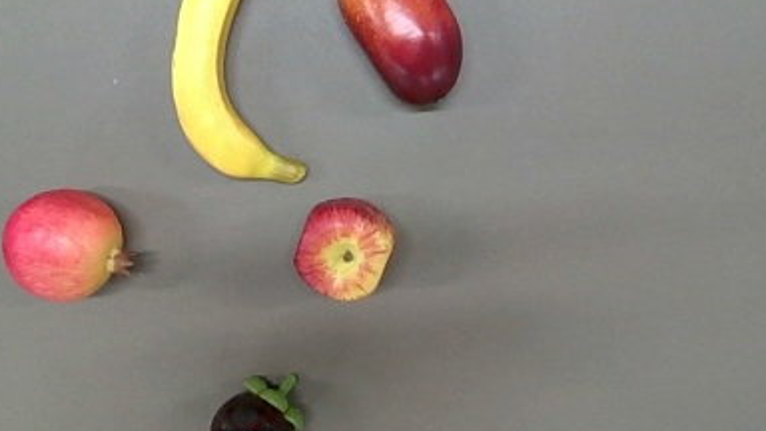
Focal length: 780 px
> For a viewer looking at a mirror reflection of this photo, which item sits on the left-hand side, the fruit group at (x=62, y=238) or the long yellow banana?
The long yellow banana.
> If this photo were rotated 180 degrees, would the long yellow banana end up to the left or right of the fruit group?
Left.
